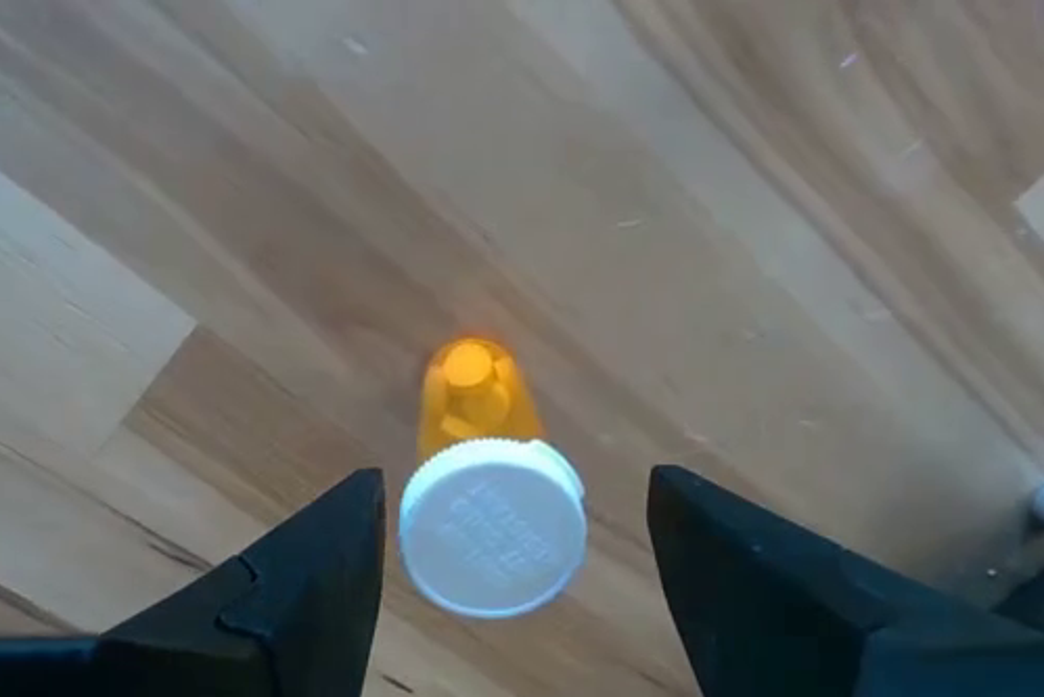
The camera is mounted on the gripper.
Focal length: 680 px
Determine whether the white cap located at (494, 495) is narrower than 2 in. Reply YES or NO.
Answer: YES
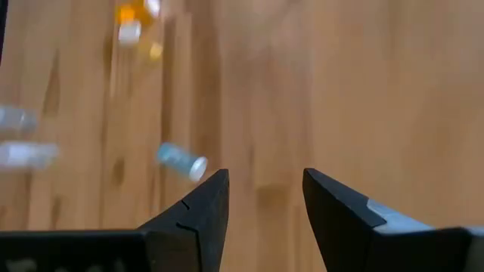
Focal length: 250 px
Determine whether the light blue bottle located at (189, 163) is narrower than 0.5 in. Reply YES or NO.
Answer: NO
